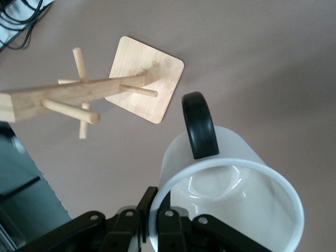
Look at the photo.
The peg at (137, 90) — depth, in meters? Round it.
0.36 m.

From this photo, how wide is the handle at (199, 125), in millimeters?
16 mm.

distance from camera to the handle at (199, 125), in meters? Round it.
0.12 m.

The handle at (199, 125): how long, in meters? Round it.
0.04 m.

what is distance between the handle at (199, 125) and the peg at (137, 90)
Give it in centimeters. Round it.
26 cm.

